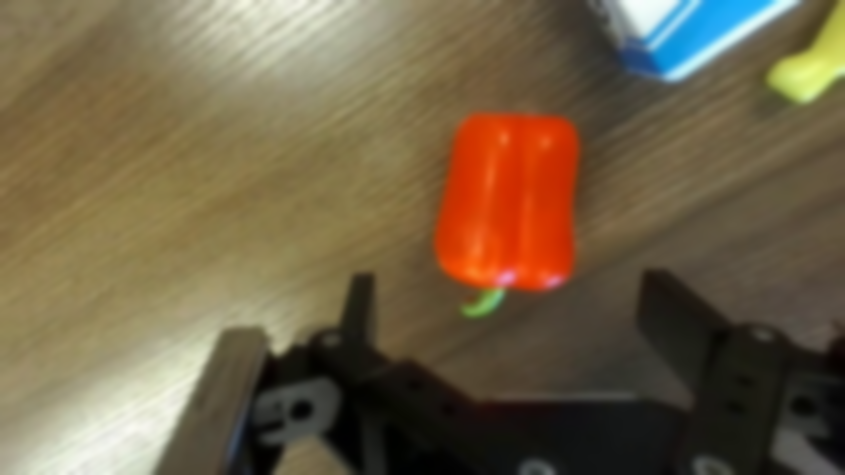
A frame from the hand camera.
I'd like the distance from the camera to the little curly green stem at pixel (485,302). 21.1 cm
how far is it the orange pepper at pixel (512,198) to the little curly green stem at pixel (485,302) 6.0 cm
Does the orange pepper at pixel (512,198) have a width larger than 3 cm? Yes
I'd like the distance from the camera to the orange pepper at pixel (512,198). 16.8 cm
